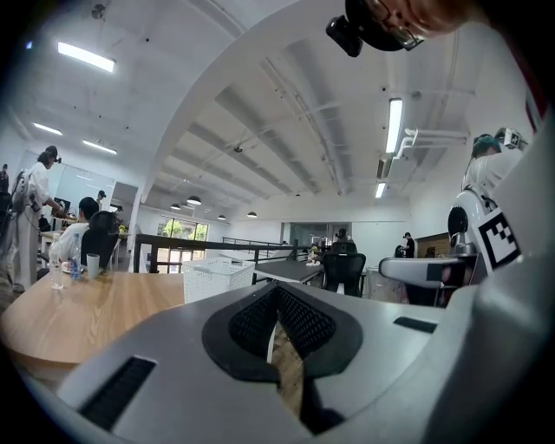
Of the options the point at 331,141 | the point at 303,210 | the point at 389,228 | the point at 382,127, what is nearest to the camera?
the point at 382,127

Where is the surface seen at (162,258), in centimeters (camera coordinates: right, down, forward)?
(-659.8, 225.2, 601.5)

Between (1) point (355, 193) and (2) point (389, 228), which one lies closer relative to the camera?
(2) point (389, 228)

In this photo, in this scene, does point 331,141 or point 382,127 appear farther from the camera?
point 331,141

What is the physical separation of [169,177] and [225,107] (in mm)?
4780

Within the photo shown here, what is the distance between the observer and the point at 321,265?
2035mm

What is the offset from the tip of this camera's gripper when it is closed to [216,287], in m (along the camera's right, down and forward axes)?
(-0.241, 0.207, 0.337)

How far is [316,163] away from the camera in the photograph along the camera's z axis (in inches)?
156.89

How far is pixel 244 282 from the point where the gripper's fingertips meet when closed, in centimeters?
57.1

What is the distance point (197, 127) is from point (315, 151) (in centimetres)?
329.8

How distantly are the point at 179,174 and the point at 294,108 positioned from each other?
5.27m

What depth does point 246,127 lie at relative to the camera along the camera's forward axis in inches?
101.63

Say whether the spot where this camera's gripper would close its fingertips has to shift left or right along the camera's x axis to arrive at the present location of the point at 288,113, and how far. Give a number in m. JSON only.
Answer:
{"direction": "right", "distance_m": 0.228}

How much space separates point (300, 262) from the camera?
7.906ft

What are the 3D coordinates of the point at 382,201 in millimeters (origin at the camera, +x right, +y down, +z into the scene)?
(4534, -788, 4708)

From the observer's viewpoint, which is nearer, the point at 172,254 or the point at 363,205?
the point at 363,205

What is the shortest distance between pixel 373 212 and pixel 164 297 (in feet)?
21.13

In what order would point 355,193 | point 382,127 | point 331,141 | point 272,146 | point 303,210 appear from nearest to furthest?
point 382,127 → point 331,141 → point 272,146 → point 355,193 → point 303,210

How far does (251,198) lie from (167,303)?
740.2 centimetres

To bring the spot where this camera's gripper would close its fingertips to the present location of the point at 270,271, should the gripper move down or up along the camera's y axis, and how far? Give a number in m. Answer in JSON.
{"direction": "down", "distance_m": 0.592}

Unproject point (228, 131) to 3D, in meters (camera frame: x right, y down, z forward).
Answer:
(-1.275, -2.342, 2.967)

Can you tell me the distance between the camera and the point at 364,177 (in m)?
4.00

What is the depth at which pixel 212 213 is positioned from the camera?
6.94 meters

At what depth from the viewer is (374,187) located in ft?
15.20

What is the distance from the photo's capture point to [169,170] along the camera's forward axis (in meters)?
4.35

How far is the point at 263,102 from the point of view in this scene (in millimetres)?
2060

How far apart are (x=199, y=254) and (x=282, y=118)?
8.52 m
